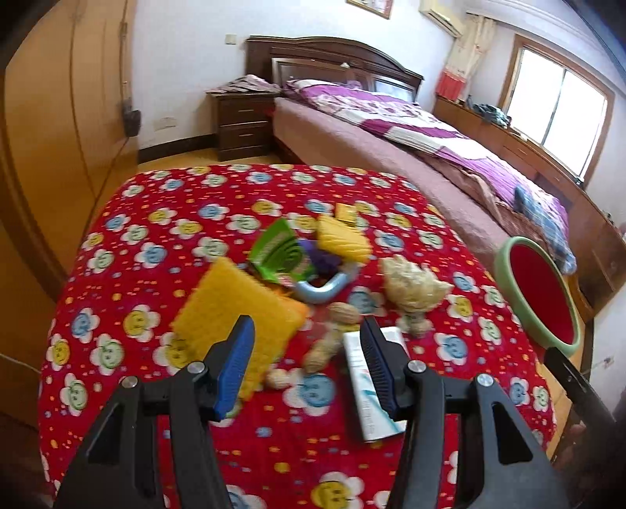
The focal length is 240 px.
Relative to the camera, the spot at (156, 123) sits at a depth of 136.3 cm.
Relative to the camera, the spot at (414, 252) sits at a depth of 29.3 cm.
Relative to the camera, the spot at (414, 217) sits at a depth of 35.2 cm.
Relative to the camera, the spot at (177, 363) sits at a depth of 15.9 cm.
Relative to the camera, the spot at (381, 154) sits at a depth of 88.7 cm.
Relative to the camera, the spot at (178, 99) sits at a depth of 132.4 cm.
